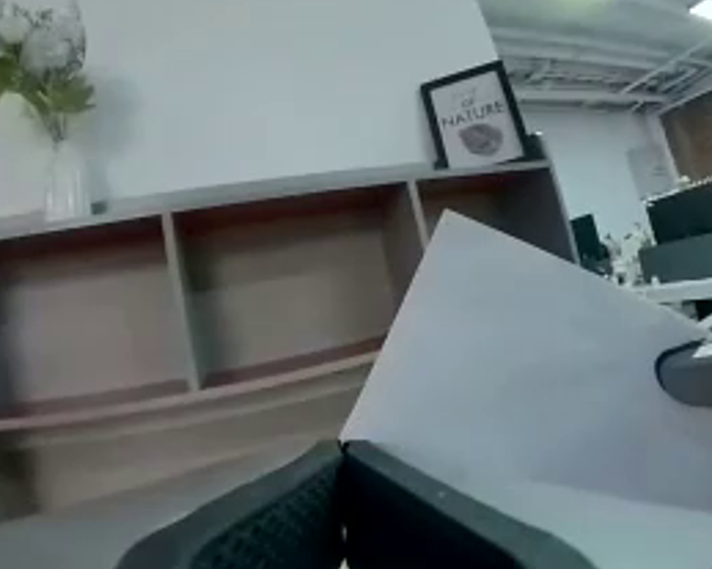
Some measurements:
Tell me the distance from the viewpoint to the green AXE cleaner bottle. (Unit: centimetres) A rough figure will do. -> Can't see any green AXE cleaner bottle
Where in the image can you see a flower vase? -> (45, 81)
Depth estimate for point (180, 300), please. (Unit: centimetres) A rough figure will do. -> 45
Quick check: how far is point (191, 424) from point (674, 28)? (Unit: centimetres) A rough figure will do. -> 525
